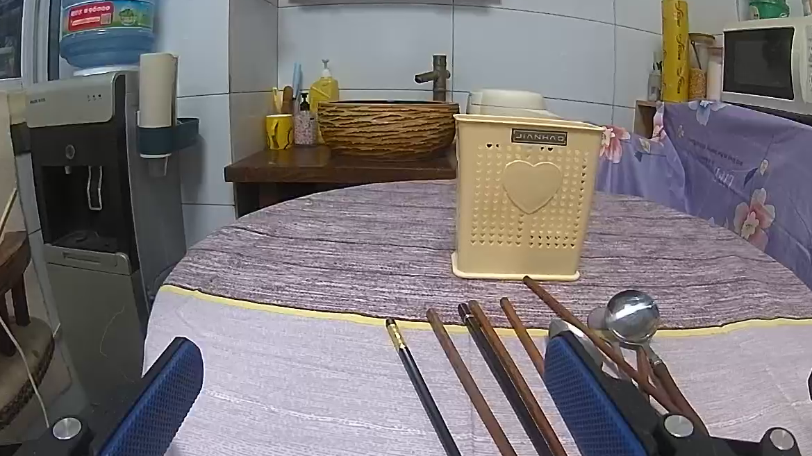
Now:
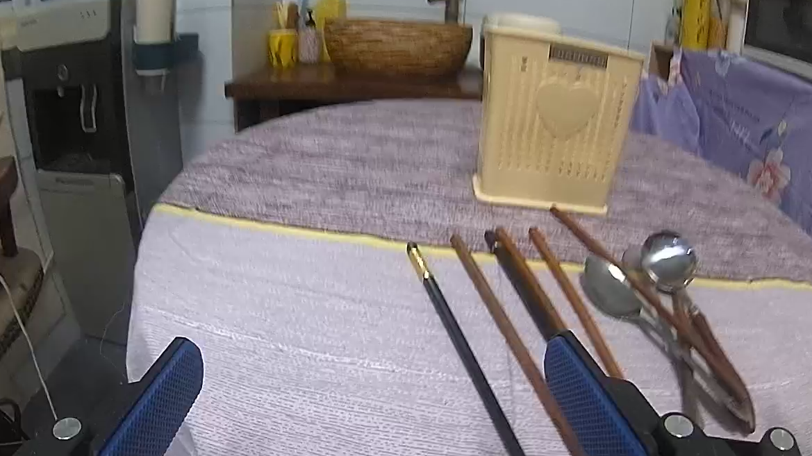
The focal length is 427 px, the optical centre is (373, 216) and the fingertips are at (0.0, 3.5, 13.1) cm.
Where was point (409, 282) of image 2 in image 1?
[387, 353]
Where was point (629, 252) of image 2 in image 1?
[594, 314]
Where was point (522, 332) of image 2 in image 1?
[486, 393]
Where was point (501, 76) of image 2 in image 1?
[469, 161]
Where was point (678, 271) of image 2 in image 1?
[640, 326]
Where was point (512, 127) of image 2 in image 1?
[482, 207]
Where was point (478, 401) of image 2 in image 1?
[442, 451]
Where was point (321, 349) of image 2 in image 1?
[307, 410]
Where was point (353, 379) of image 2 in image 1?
[333, 434]
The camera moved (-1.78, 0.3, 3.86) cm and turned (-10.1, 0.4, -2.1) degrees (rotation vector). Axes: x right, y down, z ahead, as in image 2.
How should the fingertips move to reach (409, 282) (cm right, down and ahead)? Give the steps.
Match in image 1: (387, 353)
Lens distortion: small
Corrected for the turn = (387, 353) rotated by (10.1, -0.4, 2.1) degrees = (380, 274)
Disparity in x = 380 - 409 = -29 px
Pixels from centre = 380 - 373 = 7 px
Depth = (focal length * move right - pixels from centre * move ahead) / disparity = (427 * (-1.78) - 7 * 3.86) / (-29) = (-760.06 - 27.02) / (-29) = -787.08 / (-29) = 27.1 cm
Right of the camera = (x - centre x) * depth / focal length = (409 - 373) * 27.1 / 427 = 2.3 cm
Down from the camera = (y - centre y) * depth / focal length = (282 - 216) * 27.1 / 427 = 4.2 cm
Offset = (right, down, depth) - fingertips = (2.3, 4.2, 27.1) - (0.0, 3.5, 13.1) = (2.3, 0.7, 14.0) cm
Between the fingers? no
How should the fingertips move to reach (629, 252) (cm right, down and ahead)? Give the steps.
Match in image 1: (594, 314)
Lens distortion: too large to triangulate
Estimated depth: about 28.3 cm
Right of the camera: about 19.6 cm
Down from the camera: about 2.8 cm
Offset = (right, down, depth) - fingertips = (19.6, 2.8, 28.3) - (0.0, 3.5, 13.1) = (19.6, -0.7, 15.2) cm
Between the fingers? no
